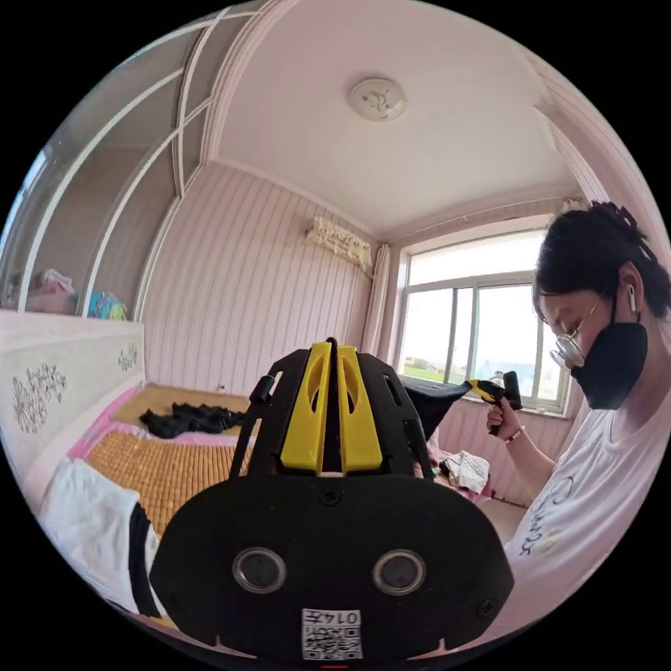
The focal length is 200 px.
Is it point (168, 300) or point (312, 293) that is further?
point (312, 293)

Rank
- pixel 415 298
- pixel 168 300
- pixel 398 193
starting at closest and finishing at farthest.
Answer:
1. pixel 168 300
2. pixel 398 193
3. pixel 415 298

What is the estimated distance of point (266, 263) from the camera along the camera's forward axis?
7.164ft

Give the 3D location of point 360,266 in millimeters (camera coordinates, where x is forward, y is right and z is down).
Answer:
(2961, 372, -1190)

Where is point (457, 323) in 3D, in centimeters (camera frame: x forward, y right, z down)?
(230.7, 158.8, -25.0)

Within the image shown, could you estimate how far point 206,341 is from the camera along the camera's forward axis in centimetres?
186.6

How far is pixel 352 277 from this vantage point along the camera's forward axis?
2.958m

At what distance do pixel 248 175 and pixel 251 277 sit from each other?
1456 millimetres

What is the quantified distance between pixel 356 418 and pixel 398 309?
3073 mm

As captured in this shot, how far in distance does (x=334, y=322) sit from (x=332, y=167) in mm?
2093

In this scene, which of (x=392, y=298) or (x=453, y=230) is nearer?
(x=453, y=230)

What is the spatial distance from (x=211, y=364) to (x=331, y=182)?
269.0cm

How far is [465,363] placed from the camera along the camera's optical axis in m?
2.129

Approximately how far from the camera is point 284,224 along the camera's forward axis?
88.34 inches

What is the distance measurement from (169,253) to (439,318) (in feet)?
11.239

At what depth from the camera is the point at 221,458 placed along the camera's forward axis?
2.844ft

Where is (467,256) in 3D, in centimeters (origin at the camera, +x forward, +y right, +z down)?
(229.9, 186.5, -122.9)

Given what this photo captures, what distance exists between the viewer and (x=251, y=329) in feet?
7.100

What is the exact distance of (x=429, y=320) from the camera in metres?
2.657

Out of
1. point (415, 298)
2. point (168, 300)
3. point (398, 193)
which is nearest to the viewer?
point (168, 300)

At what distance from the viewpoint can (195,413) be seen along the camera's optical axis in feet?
3.770

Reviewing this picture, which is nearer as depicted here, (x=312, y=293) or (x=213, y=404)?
(x=213, y=404)

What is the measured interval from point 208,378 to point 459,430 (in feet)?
9.413
